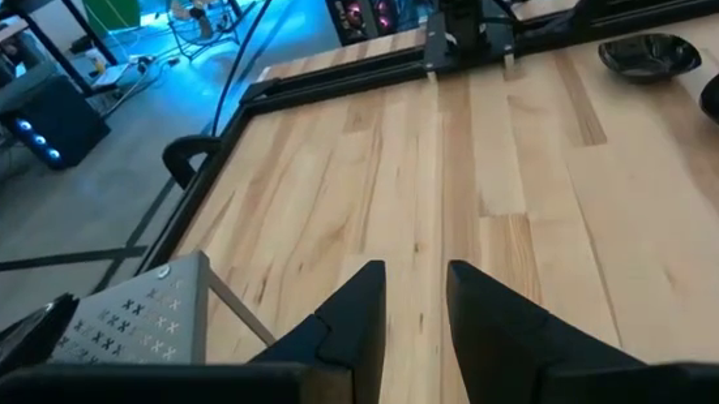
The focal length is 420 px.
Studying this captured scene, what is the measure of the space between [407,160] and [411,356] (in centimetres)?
24.1

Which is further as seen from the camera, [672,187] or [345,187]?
[345,187]

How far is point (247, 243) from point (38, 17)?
4327 mm

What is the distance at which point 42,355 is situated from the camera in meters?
0.227

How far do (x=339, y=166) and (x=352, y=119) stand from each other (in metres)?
0.104

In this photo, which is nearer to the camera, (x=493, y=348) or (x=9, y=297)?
(x=493, y=348)

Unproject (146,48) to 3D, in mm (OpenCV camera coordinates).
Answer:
(-2125, -1537, 4338)

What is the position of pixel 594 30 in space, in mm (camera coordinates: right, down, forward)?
(307, -224, 536)

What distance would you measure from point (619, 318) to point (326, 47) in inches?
117.77

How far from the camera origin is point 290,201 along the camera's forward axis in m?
0.506

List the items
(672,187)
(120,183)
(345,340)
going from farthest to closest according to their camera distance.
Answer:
(120,183) → (672,187) → (345,340)

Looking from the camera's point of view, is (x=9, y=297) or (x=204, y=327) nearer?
(x=204, y=327)

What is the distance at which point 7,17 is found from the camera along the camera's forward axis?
3.221 metres

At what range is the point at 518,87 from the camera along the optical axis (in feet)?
1.717

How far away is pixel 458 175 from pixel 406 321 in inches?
6.98

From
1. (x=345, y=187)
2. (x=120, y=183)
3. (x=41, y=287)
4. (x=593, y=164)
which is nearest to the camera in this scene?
(x=593, y=164)

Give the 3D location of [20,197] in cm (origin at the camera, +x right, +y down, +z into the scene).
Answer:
(-229.4, -3.0, 295.1)

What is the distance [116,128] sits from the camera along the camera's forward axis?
10.889 feet

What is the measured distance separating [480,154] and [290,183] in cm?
23.4

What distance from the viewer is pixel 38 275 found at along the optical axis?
2.165 metres

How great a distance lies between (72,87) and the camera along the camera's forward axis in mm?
3102

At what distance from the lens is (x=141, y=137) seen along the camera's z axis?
3.037 m

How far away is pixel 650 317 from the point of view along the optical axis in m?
0.274
